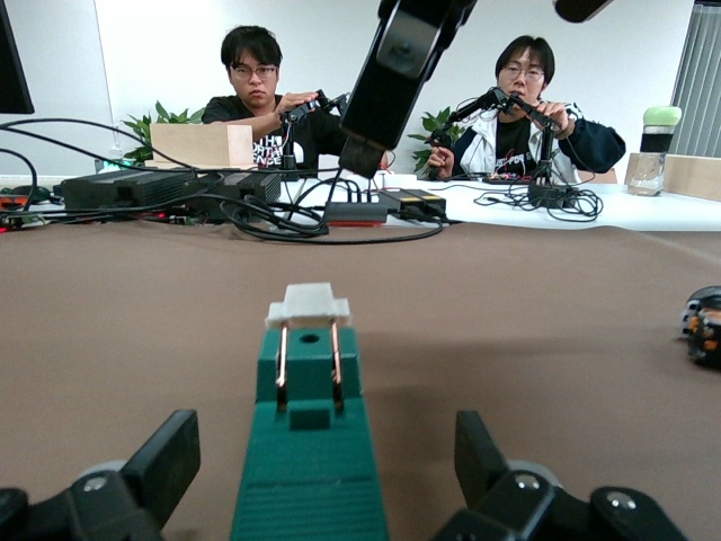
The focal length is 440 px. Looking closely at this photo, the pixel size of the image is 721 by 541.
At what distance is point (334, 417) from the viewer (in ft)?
0.53

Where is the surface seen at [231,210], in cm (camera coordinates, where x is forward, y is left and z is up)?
(61.2, 18.6, 9.2)

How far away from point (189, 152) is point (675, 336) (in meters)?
1.06

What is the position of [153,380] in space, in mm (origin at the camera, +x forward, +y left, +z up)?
(241, 117, -58)

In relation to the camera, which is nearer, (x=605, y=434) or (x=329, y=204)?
(x=605, y=434)

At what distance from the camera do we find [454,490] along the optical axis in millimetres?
171

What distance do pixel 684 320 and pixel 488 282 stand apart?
154 mm

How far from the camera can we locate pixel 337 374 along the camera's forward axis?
0.17 metres

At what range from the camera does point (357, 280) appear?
40.8cm

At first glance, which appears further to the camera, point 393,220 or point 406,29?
point 393,220

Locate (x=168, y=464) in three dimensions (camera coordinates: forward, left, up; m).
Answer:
(0.127, 0.057, -0.056)

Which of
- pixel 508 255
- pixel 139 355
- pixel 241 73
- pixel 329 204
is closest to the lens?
pixel 139 355

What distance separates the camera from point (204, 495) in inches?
6.56

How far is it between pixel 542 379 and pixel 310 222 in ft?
1.48

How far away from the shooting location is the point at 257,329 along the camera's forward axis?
0.30 meters

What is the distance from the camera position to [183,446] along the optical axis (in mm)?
138

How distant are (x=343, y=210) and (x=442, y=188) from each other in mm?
530

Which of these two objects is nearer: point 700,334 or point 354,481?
point 354,481

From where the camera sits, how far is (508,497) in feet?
0.33

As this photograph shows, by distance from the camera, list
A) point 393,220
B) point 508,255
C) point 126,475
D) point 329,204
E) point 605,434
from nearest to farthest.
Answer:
point 126,475
point 605,434
point 508,255
point 329,204
point 393,220

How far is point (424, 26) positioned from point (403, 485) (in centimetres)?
20.6

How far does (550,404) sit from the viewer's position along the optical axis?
22.8cm

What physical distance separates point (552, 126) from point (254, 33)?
1.18m
